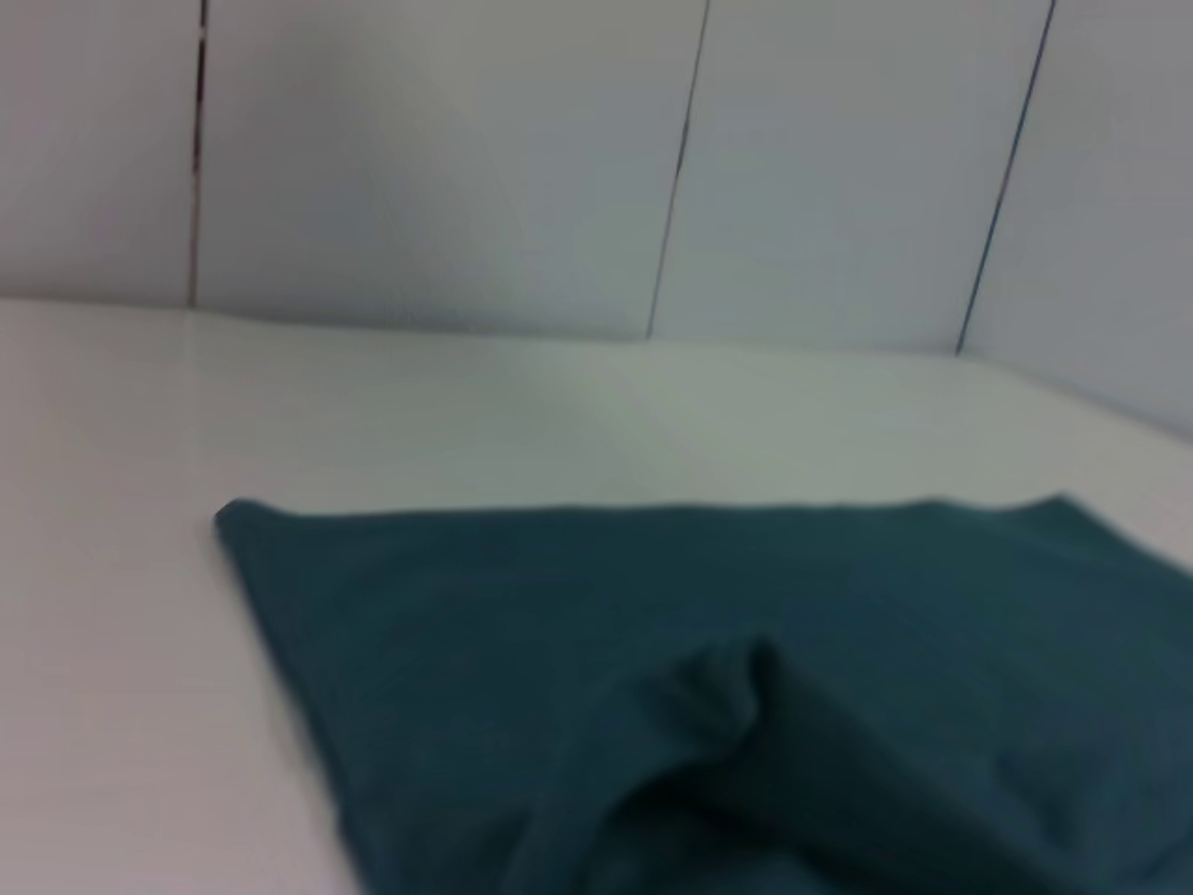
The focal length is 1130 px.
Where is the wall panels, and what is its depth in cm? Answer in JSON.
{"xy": [446, 151], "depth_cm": 89.7}
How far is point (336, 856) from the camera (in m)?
0.324
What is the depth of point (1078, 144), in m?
1.083
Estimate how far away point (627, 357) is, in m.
0.962
